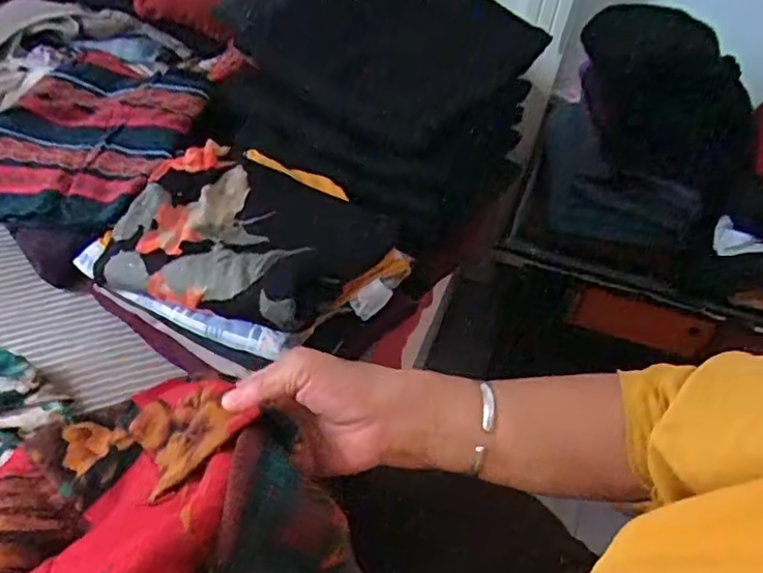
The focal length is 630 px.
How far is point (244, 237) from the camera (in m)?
0.549
